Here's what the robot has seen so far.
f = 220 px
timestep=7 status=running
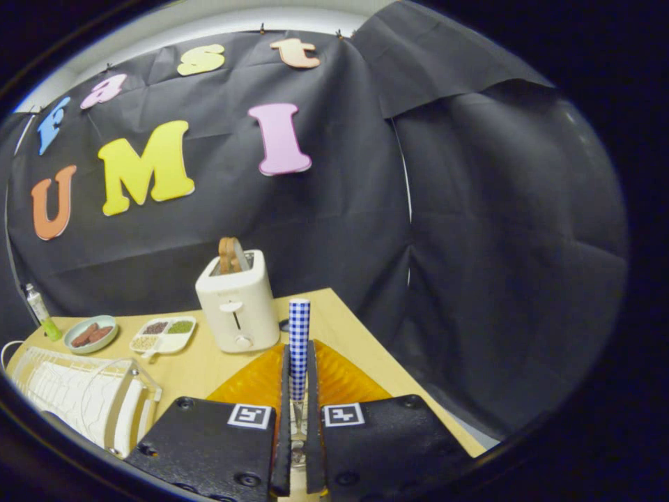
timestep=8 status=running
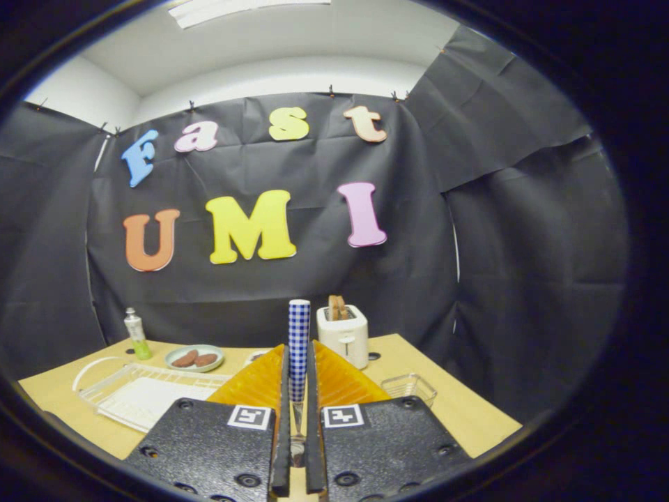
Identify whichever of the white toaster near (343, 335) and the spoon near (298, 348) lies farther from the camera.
The white toaster is more distant.

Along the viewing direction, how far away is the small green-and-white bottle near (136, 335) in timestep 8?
Somewhere near 454 millimetres.

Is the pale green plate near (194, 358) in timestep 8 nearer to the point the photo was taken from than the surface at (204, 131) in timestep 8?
Yes.

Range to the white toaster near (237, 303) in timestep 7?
Roughly 318 millimetres.

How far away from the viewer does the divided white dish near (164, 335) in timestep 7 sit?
Around 365 millimetres.

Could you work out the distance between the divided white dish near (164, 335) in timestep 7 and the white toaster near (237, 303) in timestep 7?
Around 265 millimetres, point to point.

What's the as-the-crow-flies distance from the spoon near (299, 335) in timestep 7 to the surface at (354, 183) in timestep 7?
Just about 689 millimetres.

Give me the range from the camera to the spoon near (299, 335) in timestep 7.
I'd estimate 121 millimetres.

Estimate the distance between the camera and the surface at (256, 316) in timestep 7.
340 millimetres from the camera.

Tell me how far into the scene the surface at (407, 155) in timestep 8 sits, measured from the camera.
The depth is 979 millimetres.

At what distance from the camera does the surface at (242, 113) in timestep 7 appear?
That's 542 millimetres.

